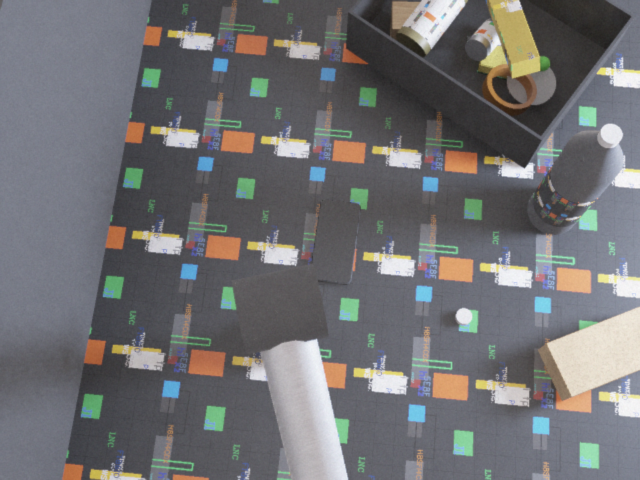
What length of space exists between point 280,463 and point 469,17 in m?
0.888

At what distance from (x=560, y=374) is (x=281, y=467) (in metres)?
0.466

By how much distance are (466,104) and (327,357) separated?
494 millimetres

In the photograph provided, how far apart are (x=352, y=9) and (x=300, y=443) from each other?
3.120 ft

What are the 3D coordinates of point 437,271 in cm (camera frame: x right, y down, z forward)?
(20.1, 5.4, 143.4)

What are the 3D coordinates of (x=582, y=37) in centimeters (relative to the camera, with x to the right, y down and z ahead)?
(49.3, -38.0, 157.7)

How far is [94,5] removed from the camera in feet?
4.153

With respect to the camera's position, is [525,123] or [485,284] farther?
[525,123]

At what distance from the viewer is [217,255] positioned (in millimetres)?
1442

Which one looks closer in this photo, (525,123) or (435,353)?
(435,353)

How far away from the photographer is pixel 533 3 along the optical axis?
1597 millimetres

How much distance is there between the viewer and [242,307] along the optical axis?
655 millimetres

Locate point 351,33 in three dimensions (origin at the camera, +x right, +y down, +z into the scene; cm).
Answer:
(5.7, -37.2, 151.0)

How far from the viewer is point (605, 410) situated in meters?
1.361

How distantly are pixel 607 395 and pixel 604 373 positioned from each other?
0.065 m

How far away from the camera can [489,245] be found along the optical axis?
1.449 metres

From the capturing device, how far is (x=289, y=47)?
1.571m

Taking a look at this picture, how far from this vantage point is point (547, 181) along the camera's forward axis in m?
1.341

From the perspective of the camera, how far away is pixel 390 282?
1.428 m

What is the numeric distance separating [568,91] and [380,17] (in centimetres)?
37.6
